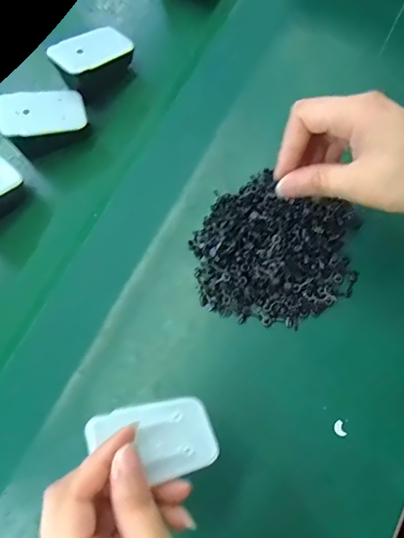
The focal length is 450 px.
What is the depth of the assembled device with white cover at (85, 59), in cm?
40.3
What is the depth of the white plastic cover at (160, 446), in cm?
25.5
